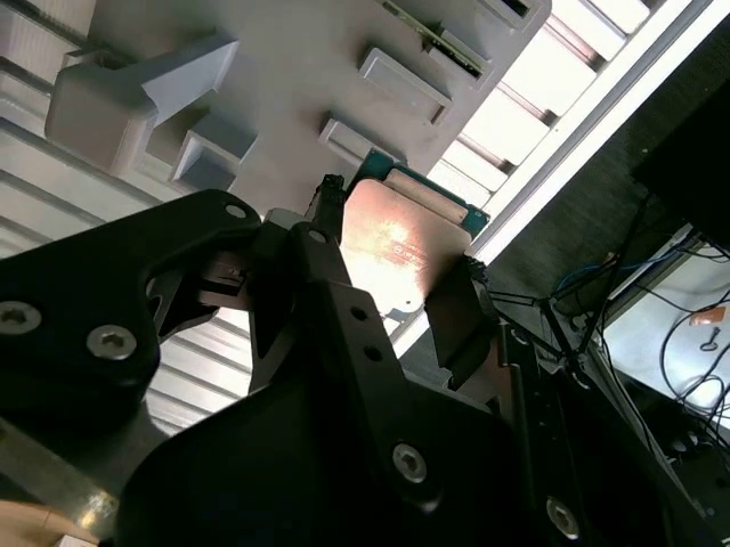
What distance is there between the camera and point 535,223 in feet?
4.162

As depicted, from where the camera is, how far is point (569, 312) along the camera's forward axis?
1.351 m

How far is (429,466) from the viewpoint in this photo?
6.4 centimetres

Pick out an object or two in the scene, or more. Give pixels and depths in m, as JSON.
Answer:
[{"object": "cpu", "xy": [399, 242], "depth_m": 0.148}]

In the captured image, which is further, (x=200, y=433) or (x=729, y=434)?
(x=729, y=434)

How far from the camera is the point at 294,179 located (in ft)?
1.013

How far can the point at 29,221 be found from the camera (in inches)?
13.32

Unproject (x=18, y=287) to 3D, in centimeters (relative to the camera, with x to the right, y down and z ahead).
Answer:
(-4.9, 0.2, 6.4)

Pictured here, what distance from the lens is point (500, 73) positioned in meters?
0.267

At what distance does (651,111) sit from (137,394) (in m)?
1.311

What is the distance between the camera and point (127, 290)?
0.072 meters

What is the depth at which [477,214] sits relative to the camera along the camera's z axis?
0.459 feet

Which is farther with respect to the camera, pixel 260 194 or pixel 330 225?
pixel 260 194

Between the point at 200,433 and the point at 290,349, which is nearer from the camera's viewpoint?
the point at 200,433

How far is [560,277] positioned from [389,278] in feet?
4.401

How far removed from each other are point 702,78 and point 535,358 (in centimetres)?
127.1

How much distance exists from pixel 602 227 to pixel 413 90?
3.899 ft

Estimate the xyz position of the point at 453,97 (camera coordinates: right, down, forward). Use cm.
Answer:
(5.5, -10.6, 27.5)
